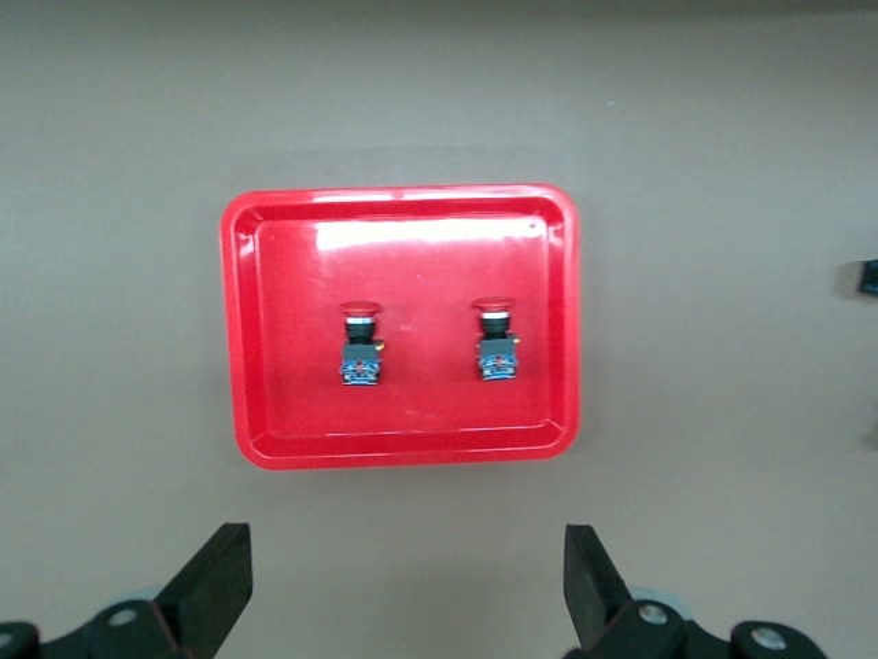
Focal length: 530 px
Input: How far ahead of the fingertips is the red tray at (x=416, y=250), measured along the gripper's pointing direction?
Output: 14.5 inches in the pointing direction.
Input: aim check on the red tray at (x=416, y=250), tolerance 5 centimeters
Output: No
